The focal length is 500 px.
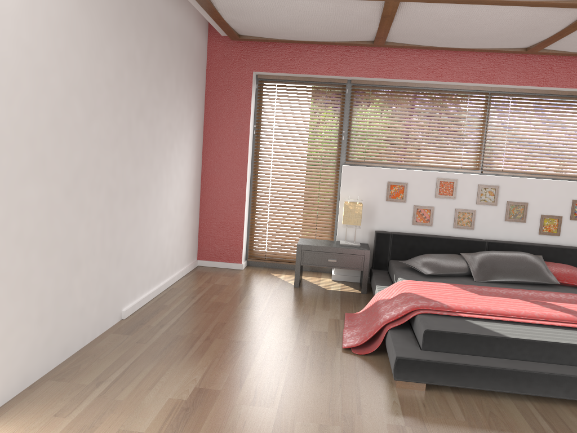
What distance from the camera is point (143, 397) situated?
251 centimetres

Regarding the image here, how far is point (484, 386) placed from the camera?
2731 mm

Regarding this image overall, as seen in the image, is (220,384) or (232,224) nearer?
(220,384)

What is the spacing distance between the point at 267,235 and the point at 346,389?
302cm

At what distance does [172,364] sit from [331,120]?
333cm

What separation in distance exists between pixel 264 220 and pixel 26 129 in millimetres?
3371

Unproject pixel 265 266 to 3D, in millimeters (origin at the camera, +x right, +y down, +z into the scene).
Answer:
(-263, 561, 5622)

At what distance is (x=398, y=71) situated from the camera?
5045 millimetres

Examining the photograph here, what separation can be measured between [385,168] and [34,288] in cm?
351

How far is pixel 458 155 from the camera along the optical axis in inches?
209

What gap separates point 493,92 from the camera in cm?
517

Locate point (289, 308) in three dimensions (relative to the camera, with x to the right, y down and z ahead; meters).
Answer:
(0.01, 0.76, 4.16)

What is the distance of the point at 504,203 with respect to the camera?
4983 mm

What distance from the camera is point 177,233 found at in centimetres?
473

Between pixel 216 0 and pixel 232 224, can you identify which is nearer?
pixel 216 0

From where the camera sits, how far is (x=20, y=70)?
7.46 ft

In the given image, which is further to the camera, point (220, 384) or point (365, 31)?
point (365, 31)

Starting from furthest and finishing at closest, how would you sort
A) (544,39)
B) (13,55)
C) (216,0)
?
(544,39) → (216,0) → (13,55)

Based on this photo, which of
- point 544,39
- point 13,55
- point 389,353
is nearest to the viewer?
point 13,55

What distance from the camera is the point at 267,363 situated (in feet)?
9.91

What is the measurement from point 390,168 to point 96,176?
9.79 feet

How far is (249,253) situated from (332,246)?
117cm

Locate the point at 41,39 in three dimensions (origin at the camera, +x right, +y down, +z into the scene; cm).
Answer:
(-119, -85, 241)
